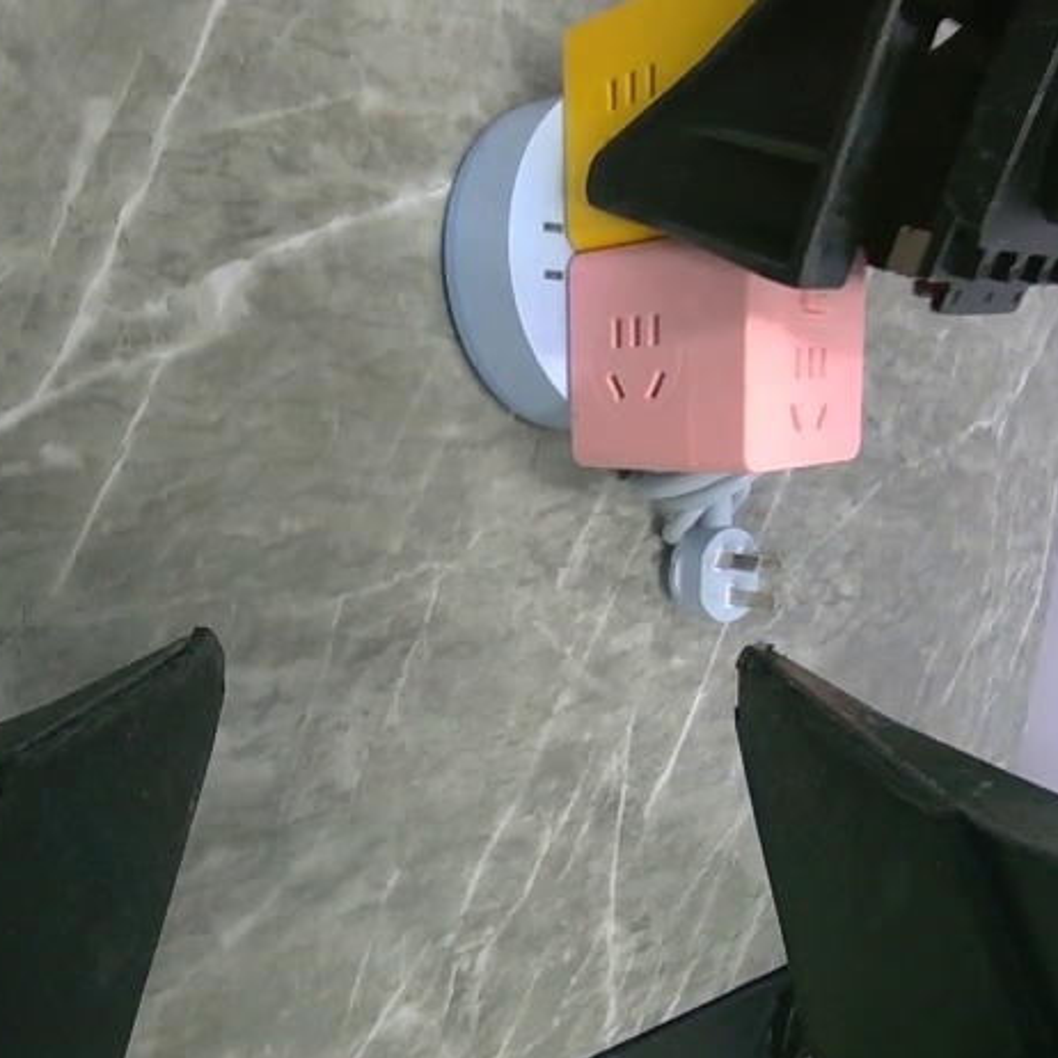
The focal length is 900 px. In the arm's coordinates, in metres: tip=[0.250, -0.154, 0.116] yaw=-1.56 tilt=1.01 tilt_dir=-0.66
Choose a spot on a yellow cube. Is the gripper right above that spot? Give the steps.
Yellow cube: pixel (630, 51)
Going straight down, the gripper lands at: (197, 577)
Gap right in the picture ≈ 0.089 m
Gap up in the picture ≈ 0.130 m
Picture right, in the arm's axes = (cos(yaw), sin(yaw)) = (cos(-1.56), sin(-1.56)) = (0.011, -1.000)
Picture up, in the arm's axes = (-sin(yaw), cos(yaw)) = (1.000, 0.011)
Move = gap right · picture right + gap up · picture up = 0.089 · (0.011, -1.000) + 0.130 · (1.000, 0.011) = (0.131, -0.088) m
New position = tip + move = (0.250, -0.154) + (0.131, -0.088) = (0.381, -0.242) m
Length of the move = √(0.131² + (-0.088)²) = 0.158 m
Lined up (within 0.02 m)? 0.158 ≥ 0.02, so no
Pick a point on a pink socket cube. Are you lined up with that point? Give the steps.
Pink socket cube: pixel (711, 367)
Going straight down, the gripper lands at: (197, 577)
Gap right in the picture ≈ 0.095 m
Gap up in the picture ≈ 0.053 m
Picture right, in the arm's axes = (cos(yaw), sin(yaw)) = (cos(-1.56), sin(-1.56)) = (0.011, -1.000)
Picture up, in the arm's axes = (-sin(yaw), cos(yaw)) = (1.000, 0.011)
Move = gap right · picture right + gap up · picture up = 0.095 · (0.011, -1.000) + 0.053 · (1.000, 0.011) = (0.054, -0.094) m
New position = tip + move = (0.250, -0.154) + (0.054, -0.094) = (0.304, -0.248) m
Length of the move = √(0.054² + (-0.094)²) = 0.108 m
Lined up (within 0.02 m)? 0.108 ≥ 0.02, so no
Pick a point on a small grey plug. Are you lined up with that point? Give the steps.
Small grey plug: pixel (722, 573)
Going straight down, the gripper lands at: (197, 577)
Gap right in the picture ≈ 0.196 m
Gap up in the picture ≈ -0.018 m
Picture right, in the arm's axes = (cos(yaw), sin(yaw)) = (cos(-1.56), sin(-1.56)) = (0.011, -1.000)
Picture up, in the arm's axes = (-sin(yaw), cos(yaw)) = (1.000, 0.011)
Move = gap right · picture right + gap up · picture up = 0.196 · (0.011, -1.000) + (-0.018) · (1.000, 0.011) = (-0.016, -0.196) m
New position = tip + move = (0.250, -0.154) + (-0.016, -0.196) = (0.234, -0.350) m
Length of the move = √((-0.016)² + (-0.196)²) = 0.197 m
Lined up (within 0.02 m)? 0.197 ≥ 0.02, so no
